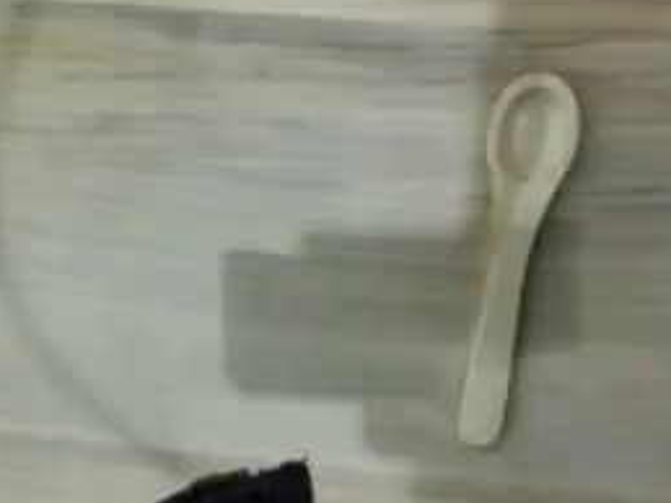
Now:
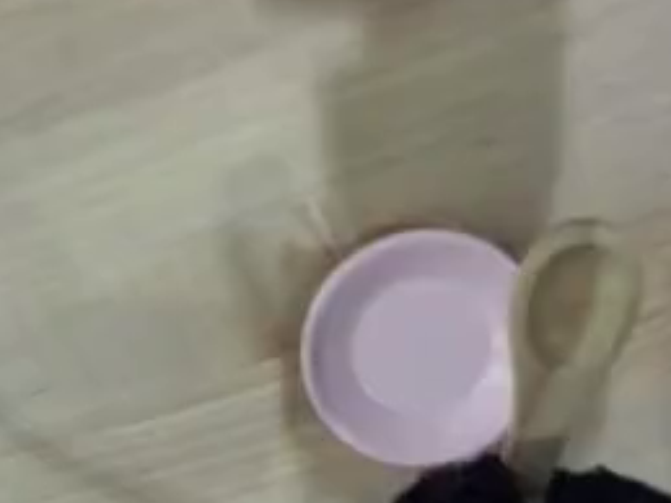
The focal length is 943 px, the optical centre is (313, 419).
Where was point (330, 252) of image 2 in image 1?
out of view
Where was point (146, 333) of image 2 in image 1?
[615, 437]
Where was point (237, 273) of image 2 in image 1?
out of view
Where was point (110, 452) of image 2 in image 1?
out of view
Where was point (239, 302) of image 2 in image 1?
out of view
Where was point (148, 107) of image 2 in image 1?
out of view
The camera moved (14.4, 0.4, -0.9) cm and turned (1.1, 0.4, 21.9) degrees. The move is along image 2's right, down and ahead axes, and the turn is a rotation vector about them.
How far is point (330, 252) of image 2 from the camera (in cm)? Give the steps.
Same point in image 1: out of view, so can't triangulate
Depth by eye ≈ 30.0 cm
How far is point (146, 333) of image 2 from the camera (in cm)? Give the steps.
Same point in image 1: (615, 437)
Lens distortion: small
Without the rotation = (615, 437) rotated by (-1.1, -0.4, -21.9) degrees = (596, 342)
Disparity in x = 596 - 146 = 450 px
Pixels from centre = 596 - 313 = 283 px
Depth = (focal length × move right - pixels from centre × move ahead) / disparity = (943 × 14.4 - 283 × (-0.9)) / 450 = (13579.2 - (-254.7)) / 450 = 13833.9 / 450 = 30.7 cm
